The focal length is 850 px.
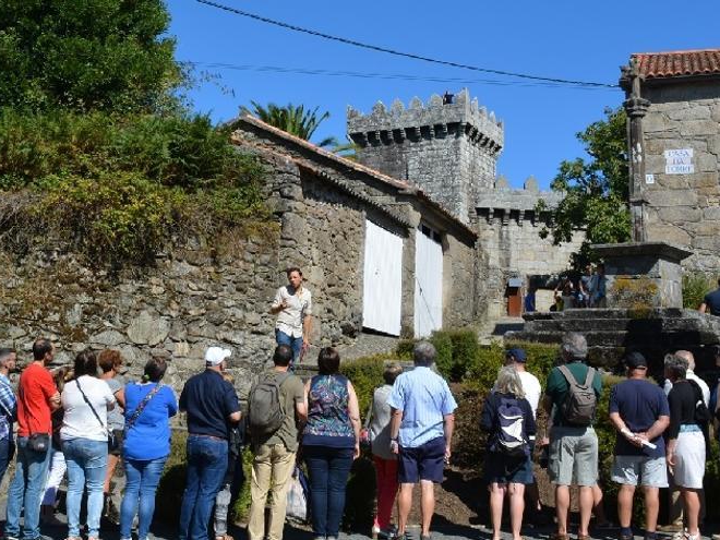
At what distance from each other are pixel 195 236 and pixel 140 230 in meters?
0.77

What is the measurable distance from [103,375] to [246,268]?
4.83m

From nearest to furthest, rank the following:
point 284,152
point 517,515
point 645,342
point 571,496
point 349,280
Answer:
point 517,515 < point 571,496 < point 645,342 < point 349,280 < point 284,152

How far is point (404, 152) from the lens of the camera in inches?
1381

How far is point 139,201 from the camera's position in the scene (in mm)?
11262

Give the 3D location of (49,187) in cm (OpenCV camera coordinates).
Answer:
(-404, -108, 1131)

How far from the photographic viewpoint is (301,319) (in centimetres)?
1050

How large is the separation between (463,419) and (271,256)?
4549 millimetres

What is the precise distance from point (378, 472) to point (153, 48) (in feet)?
36.6

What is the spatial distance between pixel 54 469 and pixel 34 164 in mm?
5198

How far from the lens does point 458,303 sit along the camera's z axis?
2303 cm

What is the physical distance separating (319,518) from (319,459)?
46 cm

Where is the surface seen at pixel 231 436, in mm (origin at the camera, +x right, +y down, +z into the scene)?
(-1015, 1325, 6824)

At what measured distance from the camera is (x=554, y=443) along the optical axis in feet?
22.6

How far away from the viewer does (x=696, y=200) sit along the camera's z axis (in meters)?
15.7

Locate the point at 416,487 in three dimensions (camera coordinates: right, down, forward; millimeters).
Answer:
(529, 2042, 8008)

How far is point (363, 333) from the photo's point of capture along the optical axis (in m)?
15.6

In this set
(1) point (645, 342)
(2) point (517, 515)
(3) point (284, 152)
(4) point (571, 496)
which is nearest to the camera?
(2) point (517, 515)

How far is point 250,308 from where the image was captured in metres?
11.9

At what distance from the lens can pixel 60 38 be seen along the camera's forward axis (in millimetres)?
14266

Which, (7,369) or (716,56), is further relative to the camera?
(716,56)

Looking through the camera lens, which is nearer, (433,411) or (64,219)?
(433,411)

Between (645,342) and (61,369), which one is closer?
(61,369)
